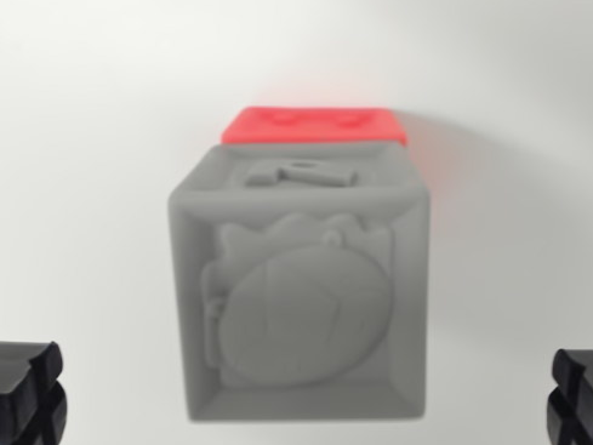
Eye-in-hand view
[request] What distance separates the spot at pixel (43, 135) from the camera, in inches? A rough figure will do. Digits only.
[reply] 9
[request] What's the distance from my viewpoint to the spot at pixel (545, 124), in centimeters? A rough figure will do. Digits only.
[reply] 23
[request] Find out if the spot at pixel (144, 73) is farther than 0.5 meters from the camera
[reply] nope
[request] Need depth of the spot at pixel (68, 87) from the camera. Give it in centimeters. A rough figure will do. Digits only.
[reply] 23
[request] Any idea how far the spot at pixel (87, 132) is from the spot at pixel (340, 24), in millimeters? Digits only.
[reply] 103
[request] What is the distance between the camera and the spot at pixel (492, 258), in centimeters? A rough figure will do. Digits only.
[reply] 24
